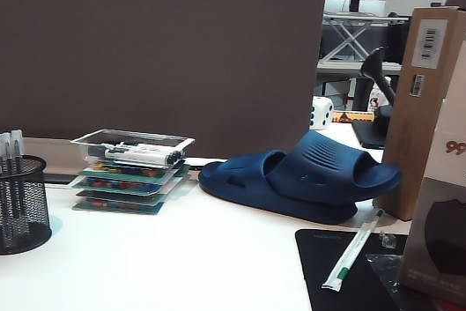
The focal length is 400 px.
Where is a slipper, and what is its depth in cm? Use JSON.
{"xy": [322, 169], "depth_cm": 56.5}
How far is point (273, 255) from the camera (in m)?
0.497
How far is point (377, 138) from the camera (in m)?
1.035
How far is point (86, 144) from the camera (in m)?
0.625
